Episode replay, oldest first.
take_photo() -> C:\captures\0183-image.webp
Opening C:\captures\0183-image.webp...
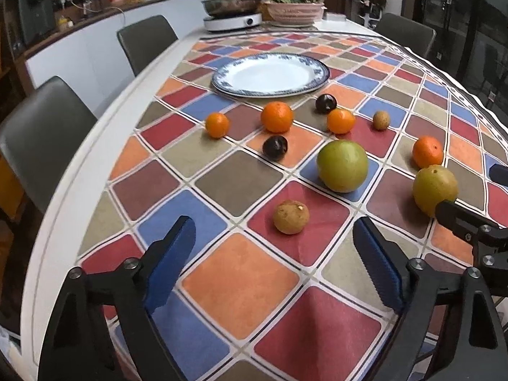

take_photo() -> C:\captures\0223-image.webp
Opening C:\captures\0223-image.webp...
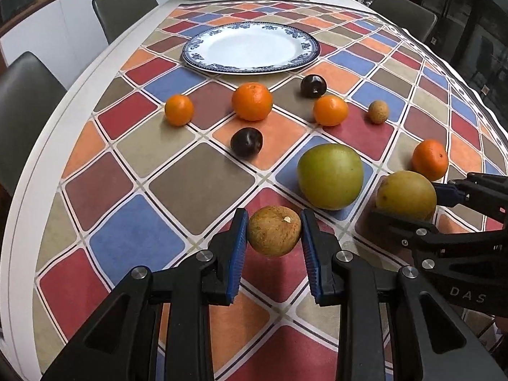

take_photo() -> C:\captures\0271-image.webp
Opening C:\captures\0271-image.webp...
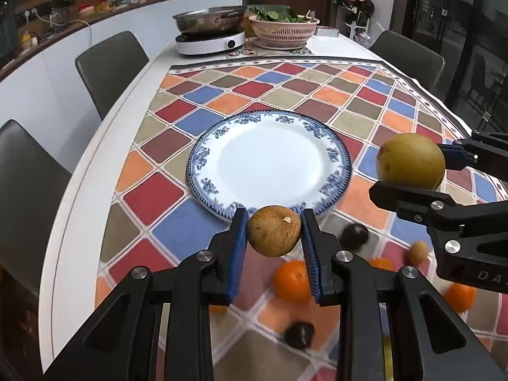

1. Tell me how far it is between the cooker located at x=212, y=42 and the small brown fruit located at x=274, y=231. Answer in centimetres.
Around 66.2 centimeters.
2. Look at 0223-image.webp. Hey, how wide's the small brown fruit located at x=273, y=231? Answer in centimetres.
It's about 2.6 centimeters across.
